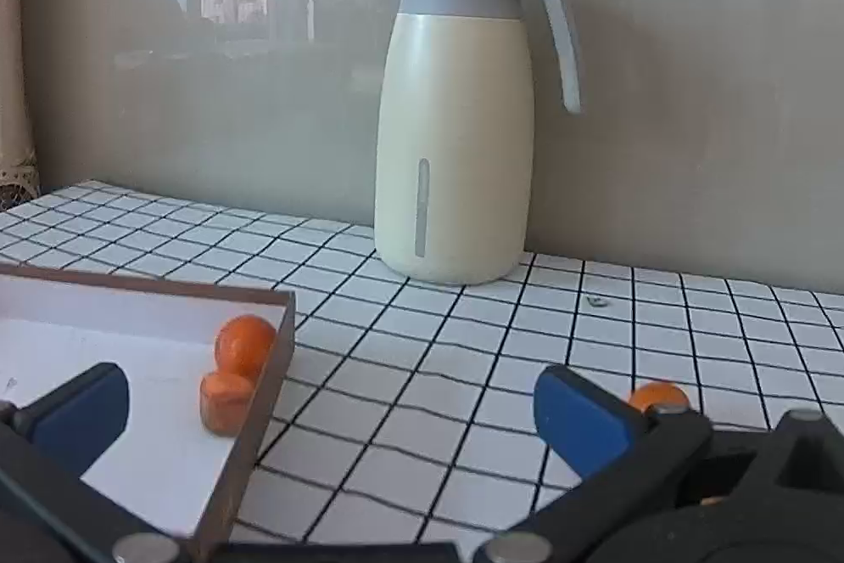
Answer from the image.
<question>I want the one farther from the camera, the box seen at <21, 330> or the brownish fruit seen at <224, 391>.</question>
<answer>the box</answer>
<question>the brownish fruit seen at <224, 391> how wide</question>
<answer>1.1 inches</answer>
<question>How distant is the brownish fruit seen at <224, 391> from the box seen at <21, 330>?</question>
<answer>7.8 inches</answer>
